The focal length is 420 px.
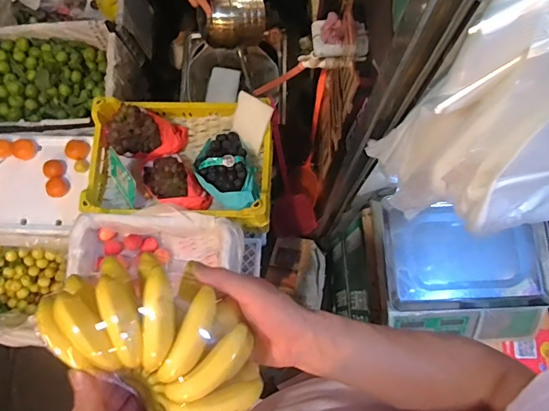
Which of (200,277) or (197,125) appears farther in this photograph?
(197,125)

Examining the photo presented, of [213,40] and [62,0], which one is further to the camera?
[62,0]

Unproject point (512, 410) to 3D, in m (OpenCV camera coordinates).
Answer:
(0.210, 0.180, 0.373)

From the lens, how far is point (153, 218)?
1.027 meters

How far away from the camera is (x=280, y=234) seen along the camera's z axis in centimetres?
153.7

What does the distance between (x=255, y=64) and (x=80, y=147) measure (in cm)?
64.3

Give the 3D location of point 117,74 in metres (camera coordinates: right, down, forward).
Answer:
(-0.482, -0.405, 1.306)

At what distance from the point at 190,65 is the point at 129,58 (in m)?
0.201

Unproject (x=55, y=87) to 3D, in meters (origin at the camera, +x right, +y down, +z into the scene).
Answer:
(-0.704, -0.379, 1.365)

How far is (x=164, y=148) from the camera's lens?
1.088 metres

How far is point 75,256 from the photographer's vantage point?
1.027m

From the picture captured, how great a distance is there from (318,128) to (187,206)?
548 mm

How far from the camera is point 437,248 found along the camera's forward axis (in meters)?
0.869

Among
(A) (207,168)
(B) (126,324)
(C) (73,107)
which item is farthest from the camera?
(C) (73,107)

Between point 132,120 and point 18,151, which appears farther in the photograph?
point 18,151

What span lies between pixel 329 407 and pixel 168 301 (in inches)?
8.74

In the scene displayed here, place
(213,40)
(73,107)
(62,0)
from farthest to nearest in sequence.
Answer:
(62,0) > (73,107) > (213,40)

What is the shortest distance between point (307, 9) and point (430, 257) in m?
1.040

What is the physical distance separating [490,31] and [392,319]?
65.5cm

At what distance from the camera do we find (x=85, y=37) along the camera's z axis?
1.386 m

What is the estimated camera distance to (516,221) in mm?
437

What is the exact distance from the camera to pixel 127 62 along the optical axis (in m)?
1.381

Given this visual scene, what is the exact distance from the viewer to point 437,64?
0.438 metres
